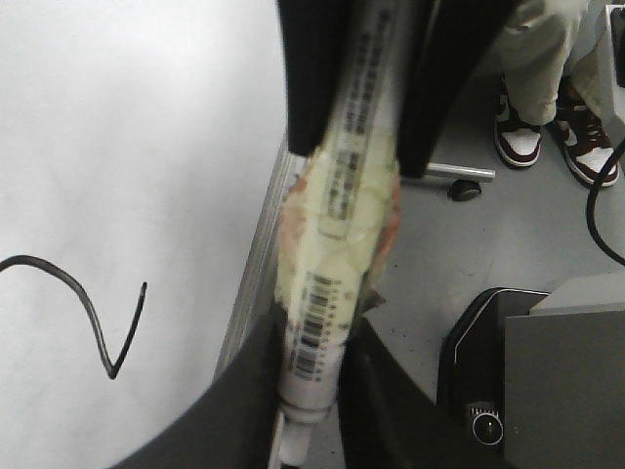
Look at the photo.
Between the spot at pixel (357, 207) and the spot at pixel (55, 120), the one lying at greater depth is the spot at pixel (55, 120).
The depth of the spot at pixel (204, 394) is 80 mm.
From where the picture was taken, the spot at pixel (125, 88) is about 216 mm away.
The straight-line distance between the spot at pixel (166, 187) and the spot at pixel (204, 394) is 162 mm.
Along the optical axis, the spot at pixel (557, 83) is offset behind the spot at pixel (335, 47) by 927 mm.
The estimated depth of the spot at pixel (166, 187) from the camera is 227 mm.
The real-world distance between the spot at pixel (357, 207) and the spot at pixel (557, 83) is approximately 1080 mm.
